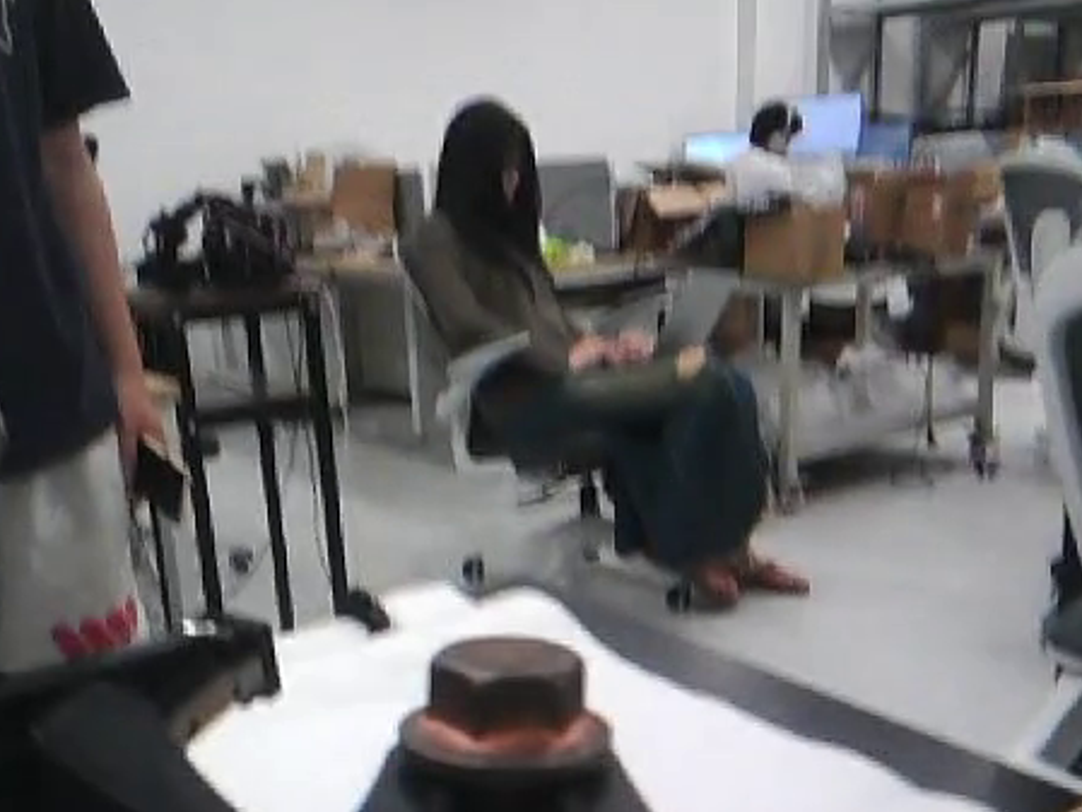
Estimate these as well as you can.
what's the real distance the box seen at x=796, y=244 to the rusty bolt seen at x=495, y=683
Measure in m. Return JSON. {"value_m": 3.64}
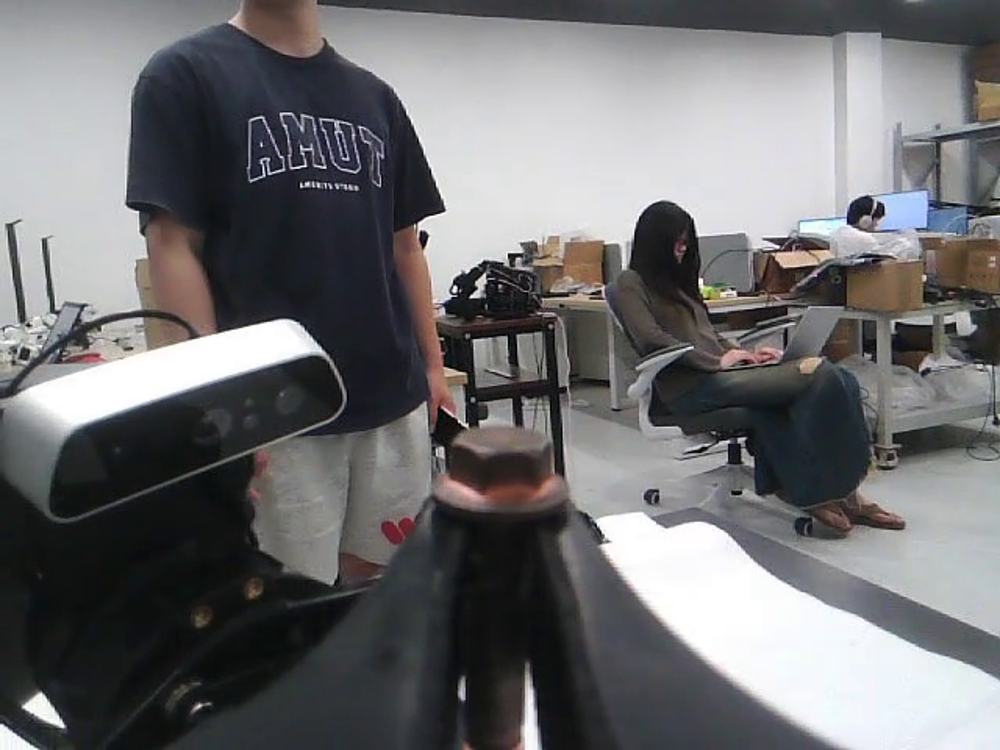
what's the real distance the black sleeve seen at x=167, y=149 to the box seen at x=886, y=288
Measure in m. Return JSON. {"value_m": 3.11}
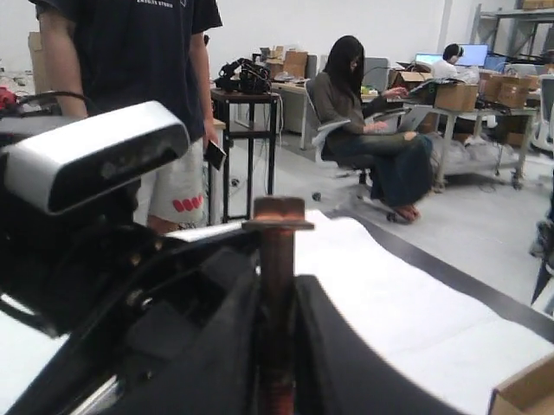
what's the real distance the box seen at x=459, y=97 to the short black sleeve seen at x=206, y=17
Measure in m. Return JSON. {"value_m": 2.67}
